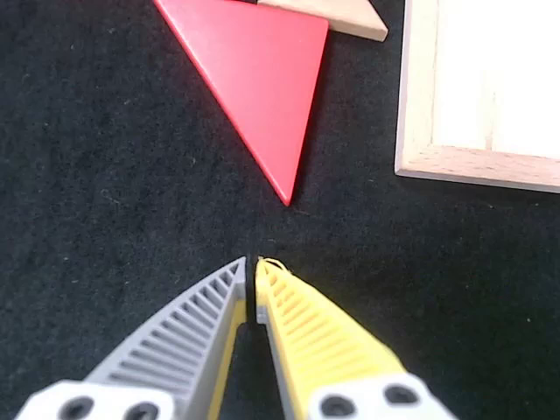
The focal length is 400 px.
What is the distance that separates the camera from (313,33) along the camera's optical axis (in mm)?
148

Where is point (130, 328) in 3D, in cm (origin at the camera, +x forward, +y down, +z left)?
(13.9, 4.3, 4.9)

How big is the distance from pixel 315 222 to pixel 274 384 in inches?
2.24

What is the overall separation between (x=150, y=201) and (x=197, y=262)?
2.8 centimetres

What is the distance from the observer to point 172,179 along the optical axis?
145mm

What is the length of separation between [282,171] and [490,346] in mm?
93

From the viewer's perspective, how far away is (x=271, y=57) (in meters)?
0.148

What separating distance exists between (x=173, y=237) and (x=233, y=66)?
6.6 cm

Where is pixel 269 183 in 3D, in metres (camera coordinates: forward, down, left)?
(0.144, -0.008, 0.001)

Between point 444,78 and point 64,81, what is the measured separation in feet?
0.460

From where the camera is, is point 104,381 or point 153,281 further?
point 153,281

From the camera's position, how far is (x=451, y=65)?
0.144 m

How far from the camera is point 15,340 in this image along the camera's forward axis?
0.139 meters

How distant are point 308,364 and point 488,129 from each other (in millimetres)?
108

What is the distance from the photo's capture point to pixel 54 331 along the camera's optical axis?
0.455 ft

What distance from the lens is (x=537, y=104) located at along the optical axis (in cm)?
14.3

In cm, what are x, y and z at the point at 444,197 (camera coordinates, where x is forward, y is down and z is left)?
(14.2, -0.3, -6.2)

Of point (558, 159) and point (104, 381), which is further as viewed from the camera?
point (558, 159)

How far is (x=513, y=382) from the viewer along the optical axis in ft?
0.443

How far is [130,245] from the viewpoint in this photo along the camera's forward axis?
0.142 metres

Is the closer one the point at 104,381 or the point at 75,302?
the point at 104,381
